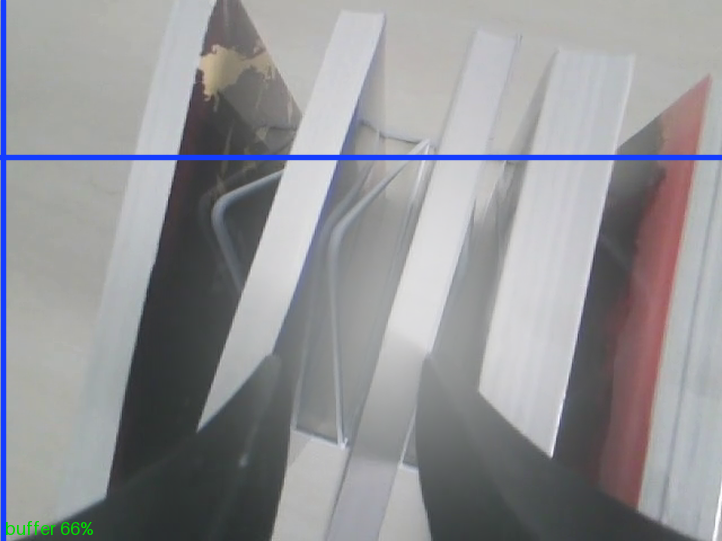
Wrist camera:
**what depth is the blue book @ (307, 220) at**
13.8cm

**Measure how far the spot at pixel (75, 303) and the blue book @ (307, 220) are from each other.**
29.1cm

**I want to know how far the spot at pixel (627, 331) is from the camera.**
13.8cm

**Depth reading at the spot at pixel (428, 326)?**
12.7cm

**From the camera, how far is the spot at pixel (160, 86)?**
14.8cm

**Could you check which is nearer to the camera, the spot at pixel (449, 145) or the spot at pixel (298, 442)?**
The spot at pixel (449, 145)

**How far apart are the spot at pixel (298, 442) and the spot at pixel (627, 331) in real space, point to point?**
23.1cm

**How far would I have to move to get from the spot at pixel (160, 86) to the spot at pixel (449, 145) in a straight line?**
7.8cm

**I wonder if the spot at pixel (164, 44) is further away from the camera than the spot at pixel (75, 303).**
No

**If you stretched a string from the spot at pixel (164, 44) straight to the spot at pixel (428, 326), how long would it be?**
10.2cm

